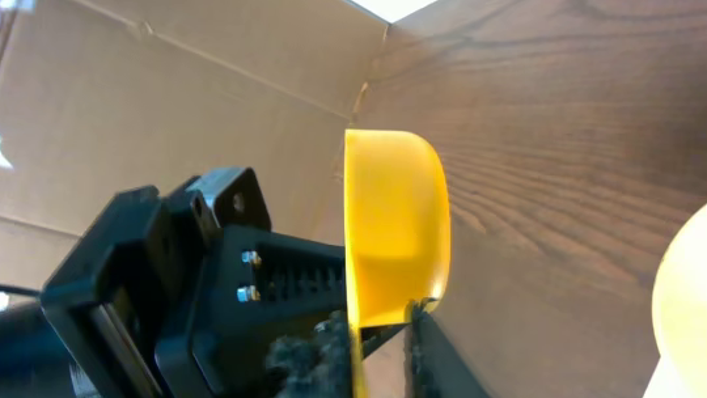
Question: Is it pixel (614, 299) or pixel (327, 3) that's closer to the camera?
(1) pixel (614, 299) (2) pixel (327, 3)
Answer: 1

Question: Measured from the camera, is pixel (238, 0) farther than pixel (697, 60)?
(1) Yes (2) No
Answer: 1

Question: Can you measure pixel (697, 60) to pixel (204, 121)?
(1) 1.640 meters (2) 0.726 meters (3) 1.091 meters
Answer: 2

